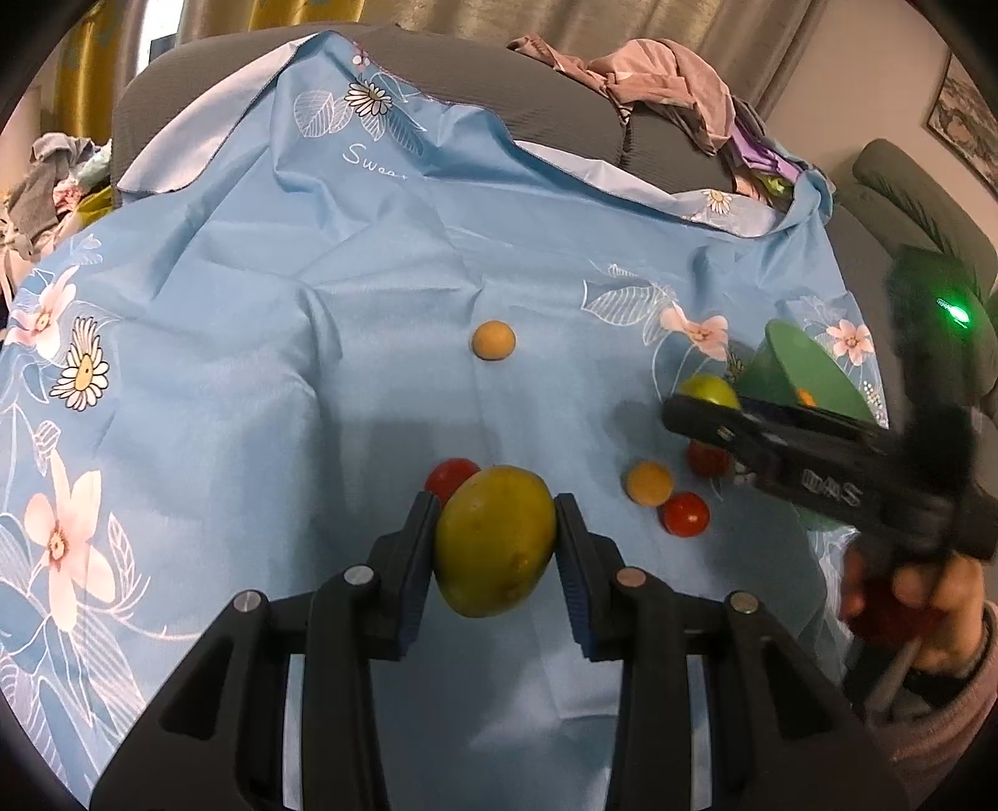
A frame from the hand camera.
the yellow-green fruit at (493, 547) measured width (centimeters) = 3.2
line length the blue sheet at (241, 373) to the yellow-green fruit at (493, 547) (centimeters) = 14.0
